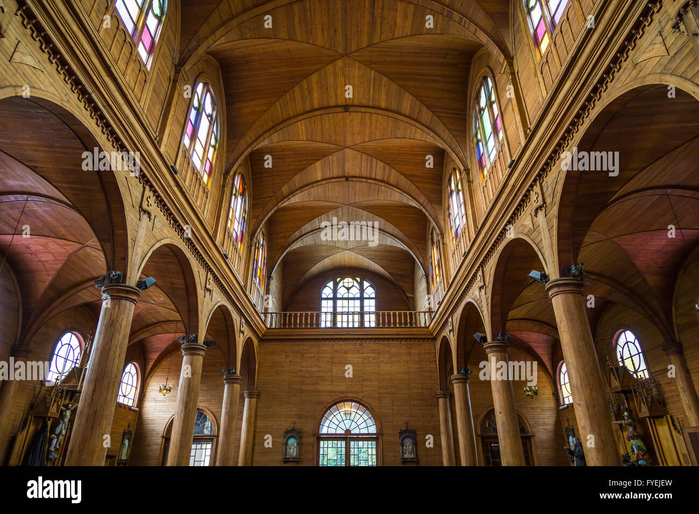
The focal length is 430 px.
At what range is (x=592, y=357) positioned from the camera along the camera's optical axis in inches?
266

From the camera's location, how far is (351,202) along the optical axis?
20.3 metres

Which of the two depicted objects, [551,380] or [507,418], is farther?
[551,380]

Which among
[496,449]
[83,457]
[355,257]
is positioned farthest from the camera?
[355,257]

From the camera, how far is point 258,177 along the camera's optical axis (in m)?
17.8

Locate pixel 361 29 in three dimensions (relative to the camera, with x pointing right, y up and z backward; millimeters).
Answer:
(323, 6353, -12109)

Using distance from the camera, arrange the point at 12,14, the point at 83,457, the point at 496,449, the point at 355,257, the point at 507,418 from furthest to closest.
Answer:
the point at 355,257 > the point at 496,449 > the point at 507,418 > the point at 83,457 > the point at 12,14

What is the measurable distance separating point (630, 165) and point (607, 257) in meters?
5.80

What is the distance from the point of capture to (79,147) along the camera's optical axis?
273 inches

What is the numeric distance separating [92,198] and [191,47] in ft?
16.2

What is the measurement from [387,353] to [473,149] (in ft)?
31.6

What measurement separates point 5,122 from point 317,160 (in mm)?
11622

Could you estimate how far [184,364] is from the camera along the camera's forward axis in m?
11.1

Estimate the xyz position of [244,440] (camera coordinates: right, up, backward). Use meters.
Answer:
(-4.13, -7.22, -17.03)

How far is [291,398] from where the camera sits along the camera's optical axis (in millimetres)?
18141

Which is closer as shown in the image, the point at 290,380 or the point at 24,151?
the point at 24,151

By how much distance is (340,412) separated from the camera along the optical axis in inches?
720

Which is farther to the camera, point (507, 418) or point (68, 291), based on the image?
point (68, 291)

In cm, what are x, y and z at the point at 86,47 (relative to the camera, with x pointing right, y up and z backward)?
(-378, 302, -623)

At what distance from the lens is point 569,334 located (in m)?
6.97

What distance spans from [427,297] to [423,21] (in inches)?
475

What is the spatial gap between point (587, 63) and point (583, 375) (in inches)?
184

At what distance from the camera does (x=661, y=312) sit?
12883mm
